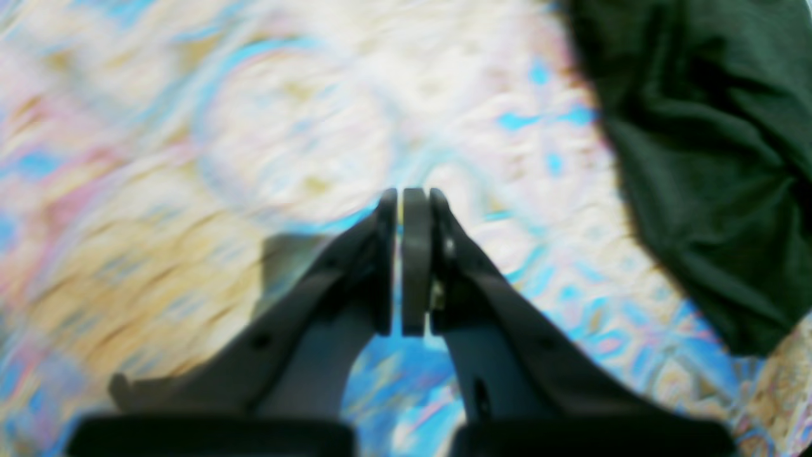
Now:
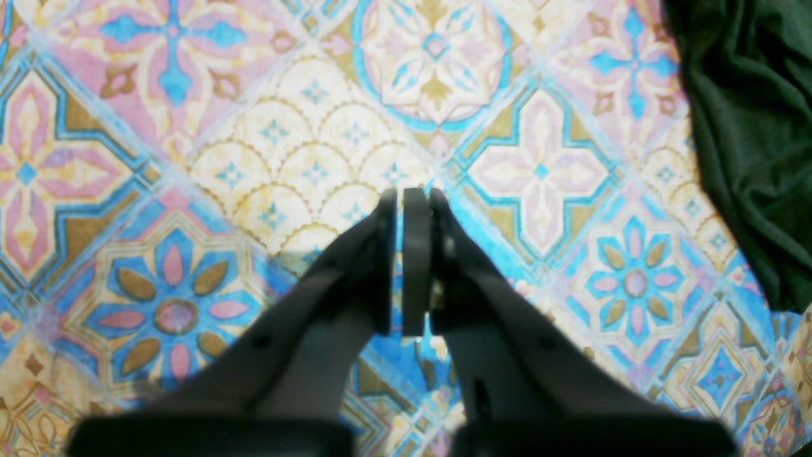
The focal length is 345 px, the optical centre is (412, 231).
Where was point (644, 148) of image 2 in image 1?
[567, 210]
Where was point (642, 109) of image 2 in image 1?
[560, 168]
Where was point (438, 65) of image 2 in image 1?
[308, 158]
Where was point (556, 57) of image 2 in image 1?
[452, 125]
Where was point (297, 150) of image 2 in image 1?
[140, 294]
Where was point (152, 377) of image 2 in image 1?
out of view
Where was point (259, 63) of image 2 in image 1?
[73, 195]
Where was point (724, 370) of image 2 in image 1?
hidden
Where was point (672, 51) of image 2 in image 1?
[586, 97]
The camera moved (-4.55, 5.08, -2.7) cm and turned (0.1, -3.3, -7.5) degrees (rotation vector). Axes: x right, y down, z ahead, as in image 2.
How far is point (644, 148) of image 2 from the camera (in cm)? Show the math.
In image 1: (567, 210)
Lens distortion: small
Without the rotation = (567, 210) rotated by (-0.1, 3.3, 7.5) degrees = (593, 232)
Shift in y = 232 − 148 = 84 px
Pixels from centre = 232 − 231 = 1 px
Depth = (focal length × move down − pixels from centre × move ahead) / shift = (345 × 5.08 − 1 × (-2.7)) / 84 = (1752.6 − (-2.7)) / 84 = 1755.3 / 84 = 20.9 cm
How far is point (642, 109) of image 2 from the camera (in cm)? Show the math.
In image 1: (560, 168)
Lens distortion: small
Without the rotation = (560, 168) rotated by (-0.1, 3.3, 7.5) degrees = (591, 189)
Shift in y = 189 − 109 = 80 px
Pixels from centre = 189 − 231 = -42 px
Depth = (focal length × move down − pixels from centre × move ahead) / shift = (345 × 5.08 − (-42) × (-2.7)) / 80 = (1752.6 − 113.4) / 80 = 1639.2 / 80 = 20.5 cm
